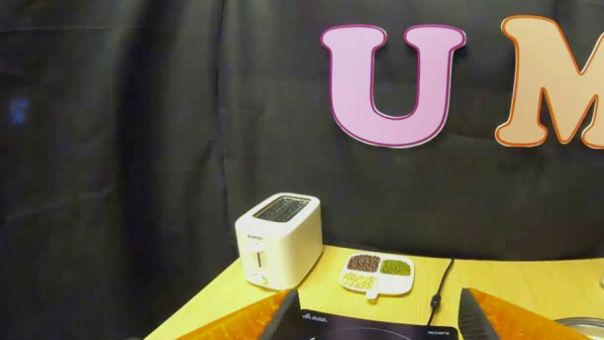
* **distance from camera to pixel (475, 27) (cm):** 49.5
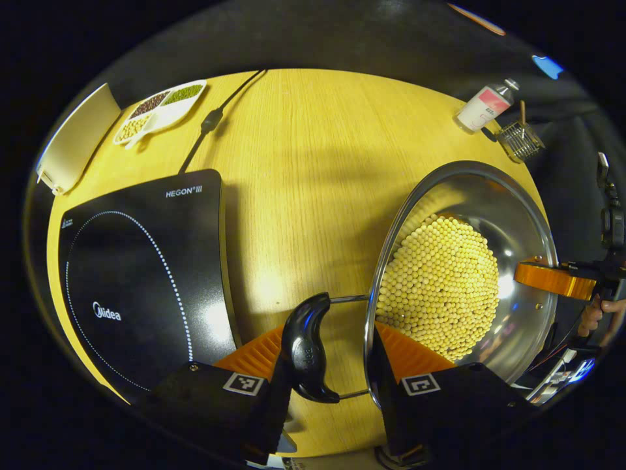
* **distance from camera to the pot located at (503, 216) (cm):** 15.3
